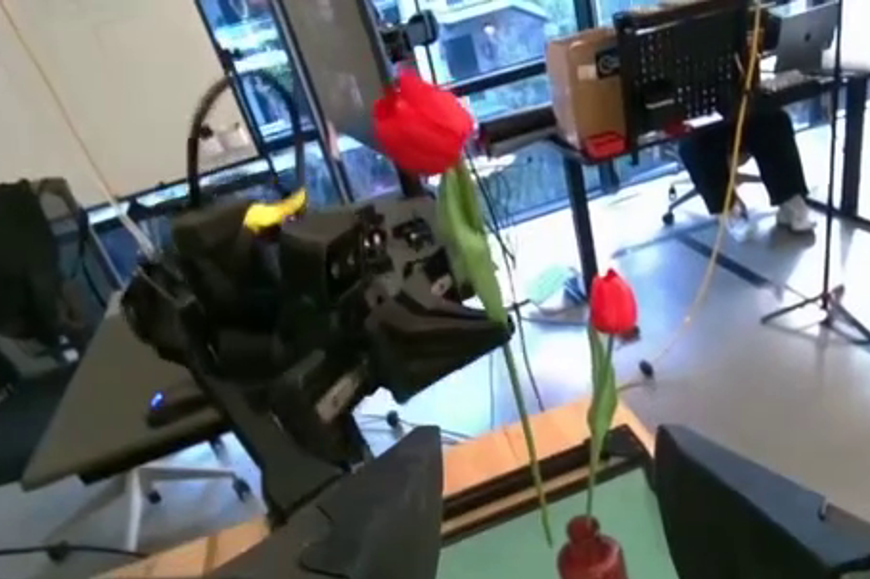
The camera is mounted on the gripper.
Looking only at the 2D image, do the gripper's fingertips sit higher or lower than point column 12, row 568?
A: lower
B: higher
B

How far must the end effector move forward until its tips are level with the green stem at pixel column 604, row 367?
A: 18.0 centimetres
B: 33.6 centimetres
B

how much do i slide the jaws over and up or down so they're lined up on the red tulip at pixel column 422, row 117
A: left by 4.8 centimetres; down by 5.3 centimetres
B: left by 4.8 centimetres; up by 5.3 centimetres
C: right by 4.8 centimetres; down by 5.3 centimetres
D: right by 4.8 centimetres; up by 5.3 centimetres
B

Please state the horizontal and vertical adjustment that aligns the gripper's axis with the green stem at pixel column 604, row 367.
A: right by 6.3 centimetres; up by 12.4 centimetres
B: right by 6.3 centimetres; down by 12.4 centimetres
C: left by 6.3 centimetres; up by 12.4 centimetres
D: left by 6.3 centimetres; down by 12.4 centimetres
B

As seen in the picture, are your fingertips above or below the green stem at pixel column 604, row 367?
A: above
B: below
B

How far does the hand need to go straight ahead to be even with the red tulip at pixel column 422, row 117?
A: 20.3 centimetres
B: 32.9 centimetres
A

